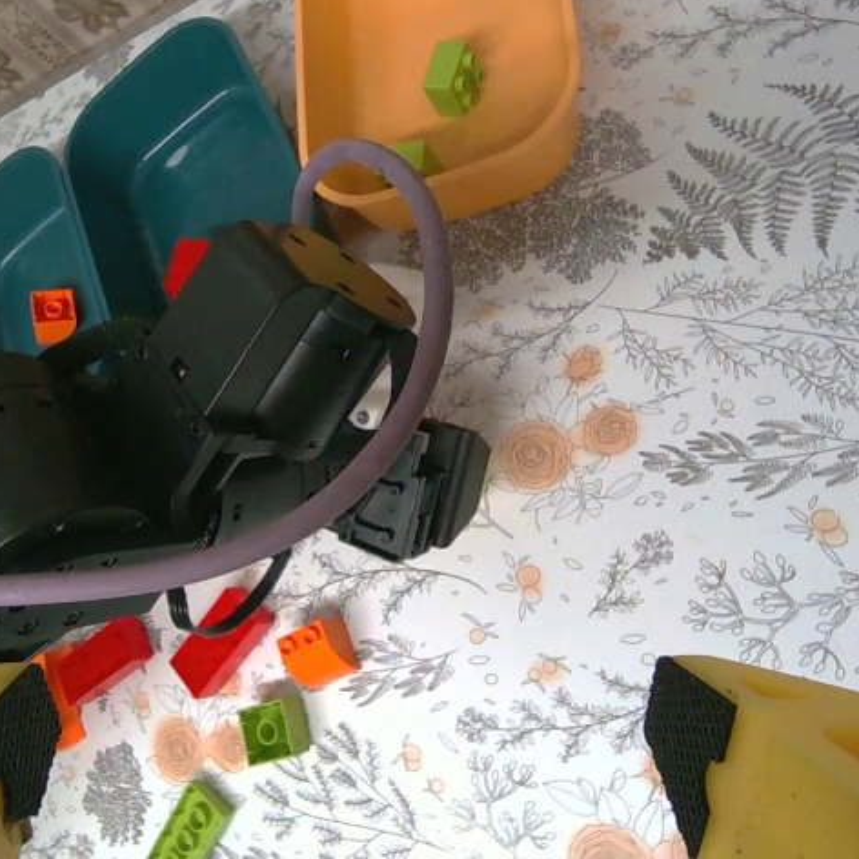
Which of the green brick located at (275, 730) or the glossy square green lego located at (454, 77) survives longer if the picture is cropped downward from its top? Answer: the green brick
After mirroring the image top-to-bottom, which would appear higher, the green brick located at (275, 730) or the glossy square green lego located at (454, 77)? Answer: the green brick
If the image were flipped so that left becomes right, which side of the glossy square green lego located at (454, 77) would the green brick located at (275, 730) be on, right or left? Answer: right
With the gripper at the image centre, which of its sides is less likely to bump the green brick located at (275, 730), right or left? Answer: right
